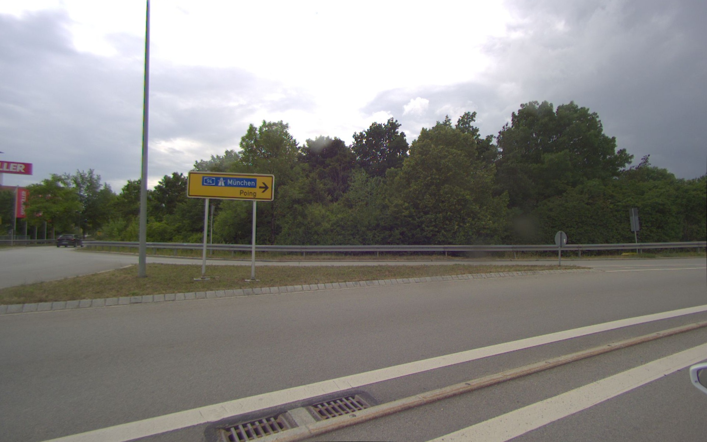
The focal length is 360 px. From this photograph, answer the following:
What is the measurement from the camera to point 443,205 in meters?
21.9

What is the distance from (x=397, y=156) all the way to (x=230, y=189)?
106 ft

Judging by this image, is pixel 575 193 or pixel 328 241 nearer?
pixel 328 241

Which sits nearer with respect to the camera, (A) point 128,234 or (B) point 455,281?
(B) point 455,281

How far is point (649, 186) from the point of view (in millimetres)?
28028

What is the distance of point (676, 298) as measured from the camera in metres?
7.90

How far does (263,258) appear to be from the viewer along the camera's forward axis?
1891cm

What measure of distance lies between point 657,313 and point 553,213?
22.8 metres

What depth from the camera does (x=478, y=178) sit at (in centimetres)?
2296

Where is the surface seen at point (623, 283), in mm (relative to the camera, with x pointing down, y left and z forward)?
(1550, -7222, 9811)

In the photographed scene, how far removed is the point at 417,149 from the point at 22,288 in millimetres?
20391

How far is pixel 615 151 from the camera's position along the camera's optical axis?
3298cm

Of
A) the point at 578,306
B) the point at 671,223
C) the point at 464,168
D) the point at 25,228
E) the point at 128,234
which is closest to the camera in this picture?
the point at 578,306

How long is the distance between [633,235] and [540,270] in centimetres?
2051

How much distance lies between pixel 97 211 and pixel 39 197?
10.9 m

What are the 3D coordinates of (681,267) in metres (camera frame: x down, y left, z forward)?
(1.60, -12.48, 13.90)

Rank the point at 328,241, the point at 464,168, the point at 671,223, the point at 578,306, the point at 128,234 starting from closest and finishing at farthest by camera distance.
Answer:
1. the point at 578,306
2. the point at 328,241
3. the point at 464,168
4. the point at 671,223
5. the point at 128,234

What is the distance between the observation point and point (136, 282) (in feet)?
27.3

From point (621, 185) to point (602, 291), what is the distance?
90.0ft

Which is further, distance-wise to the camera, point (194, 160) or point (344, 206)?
point (194, 160)

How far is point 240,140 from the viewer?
2441cm

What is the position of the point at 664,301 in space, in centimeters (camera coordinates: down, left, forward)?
(155, -639, 752)

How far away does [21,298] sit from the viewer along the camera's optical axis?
6.25 m
